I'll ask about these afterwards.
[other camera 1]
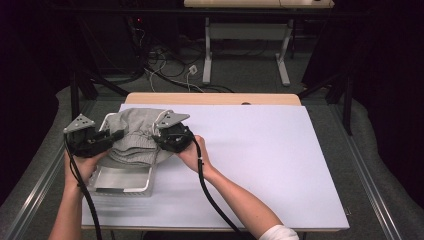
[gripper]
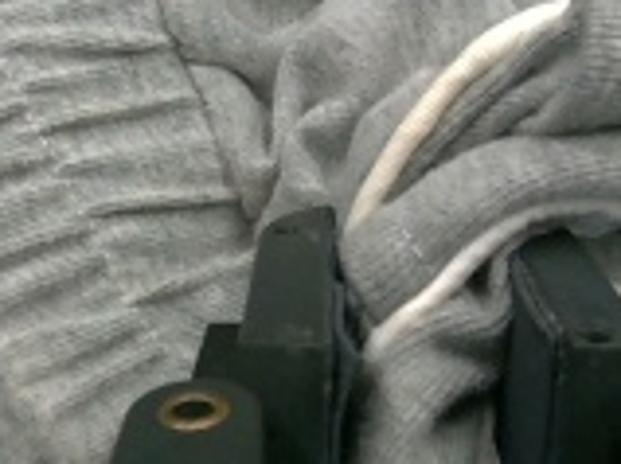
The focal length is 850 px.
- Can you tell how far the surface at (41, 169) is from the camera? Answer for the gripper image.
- 99 mm
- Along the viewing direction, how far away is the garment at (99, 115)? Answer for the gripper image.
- 103 mm
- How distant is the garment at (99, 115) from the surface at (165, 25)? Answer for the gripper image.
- 20 mm
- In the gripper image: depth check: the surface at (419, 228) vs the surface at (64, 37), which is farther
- The surface at (64, 37)
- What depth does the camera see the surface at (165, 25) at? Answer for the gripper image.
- 116 mm
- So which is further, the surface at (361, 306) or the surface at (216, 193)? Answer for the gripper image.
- The surface at (216, 193)
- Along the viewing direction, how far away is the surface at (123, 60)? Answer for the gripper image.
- 110 mm
